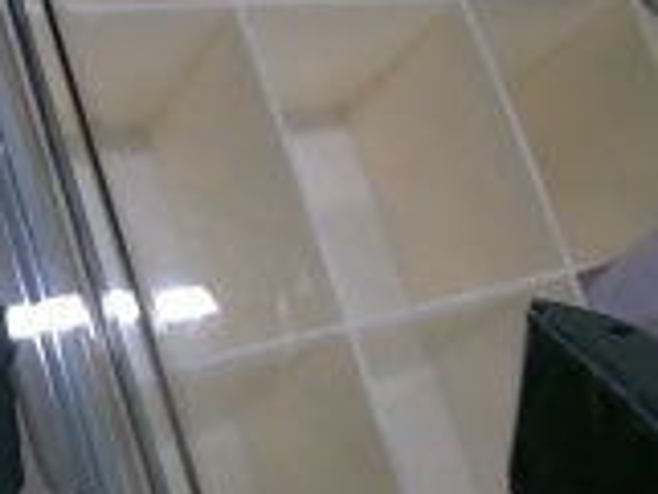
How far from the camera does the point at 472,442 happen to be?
217 mm

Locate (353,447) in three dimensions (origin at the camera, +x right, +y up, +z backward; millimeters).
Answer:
(4, -35, -156)

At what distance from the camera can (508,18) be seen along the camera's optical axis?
222mm

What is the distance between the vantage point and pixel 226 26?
0.550 feet

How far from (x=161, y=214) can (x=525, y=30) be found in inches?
4.04

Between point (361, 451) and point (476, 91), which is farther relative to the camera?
point (476, 91)

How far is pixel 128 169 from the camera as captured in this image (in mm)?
196

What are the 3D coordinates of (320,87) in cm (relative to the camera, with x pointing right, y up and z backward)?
(-0.3, 3.8, -22.1)

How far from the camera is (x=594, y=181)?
9.79 inches

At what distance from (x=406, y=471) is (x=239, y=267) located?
6.7cm

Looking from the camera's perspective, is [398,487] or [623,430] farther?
[398,487]

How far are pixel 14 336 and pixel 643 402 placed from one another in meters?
0.059

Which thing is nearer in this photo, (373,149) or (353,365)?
(353,365)

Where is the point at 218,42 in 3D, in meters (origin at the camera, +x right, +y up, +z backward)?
(-0.022, 0.039, -0.171)

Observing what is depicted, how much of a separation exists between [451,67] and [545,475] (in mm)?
124

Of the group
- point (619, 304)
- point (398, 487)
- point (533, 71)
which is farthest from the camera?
point (533, 71)

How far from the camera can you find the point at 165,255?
0.193 meters

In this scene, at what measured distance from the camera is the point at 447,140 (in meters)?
0.209

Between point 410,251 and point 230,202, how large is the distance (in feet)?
0.201

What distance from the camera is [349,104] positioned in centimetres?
23.3

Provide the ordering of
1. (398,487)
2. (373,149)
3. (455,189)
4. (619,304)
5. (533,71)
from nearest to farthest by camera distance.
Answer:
(398,487)
(619,304)
(455,189)
(373,149)
(533,71)

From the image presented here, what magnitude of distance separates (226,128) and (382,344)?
7.1 centimetres

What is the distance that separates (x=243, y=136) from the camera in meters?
0.170
